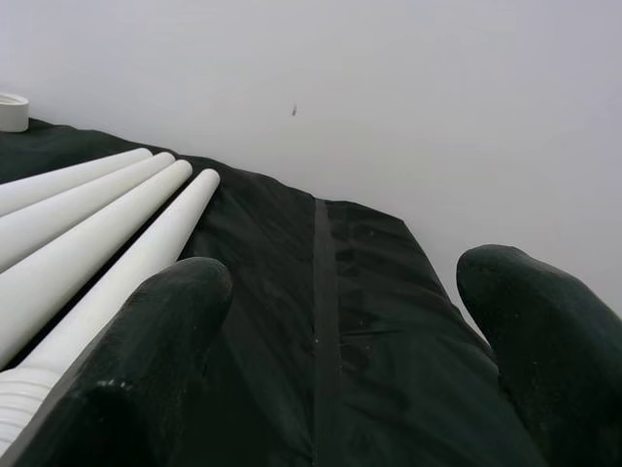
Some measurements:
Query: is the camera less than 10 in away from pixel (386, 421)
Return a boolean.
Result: True
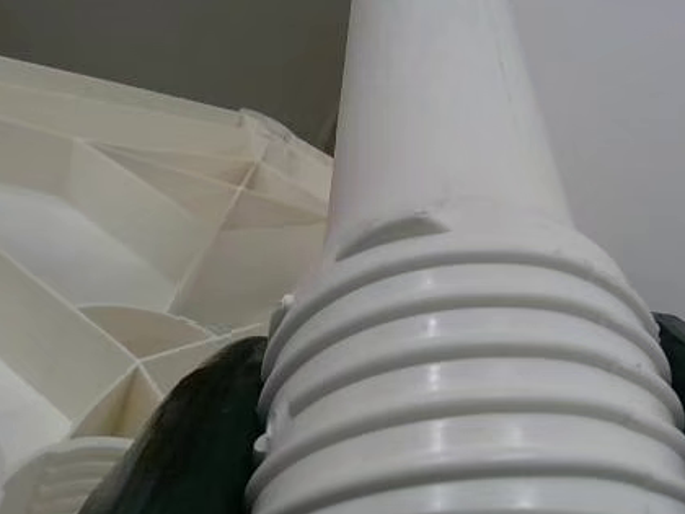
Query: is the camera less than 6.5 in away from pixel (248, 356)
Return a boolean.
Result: True
